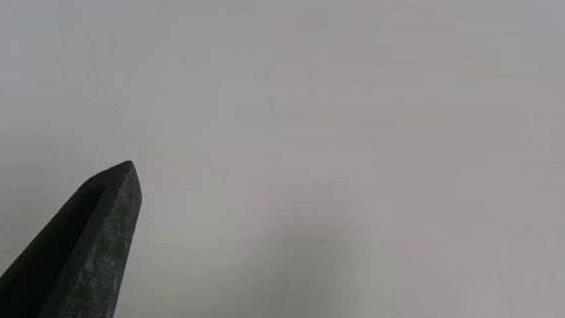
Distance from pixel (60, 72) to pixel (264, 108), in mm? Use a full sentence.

Between pixel (264, 108) and pixel (60, 72), the distance is 92 mm.

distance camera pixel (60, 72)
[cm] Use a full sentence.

The range from the camera to pixel (60, 72) is 28.8 cm.

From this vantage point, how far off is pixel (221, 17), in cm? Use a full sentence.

In camera coordinates, pixel (221, 17) has a depth of 29.6 cm.

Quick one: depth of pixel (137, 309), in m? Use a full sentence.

From the lens, pixel (137, 309) is about 0.241 m away.

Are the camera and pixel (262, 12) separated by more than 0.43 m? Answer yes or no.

No.

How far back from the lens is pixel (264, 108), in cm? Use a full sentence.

Pixel (264, 108) appears at a camera distance of 27.4 cm.

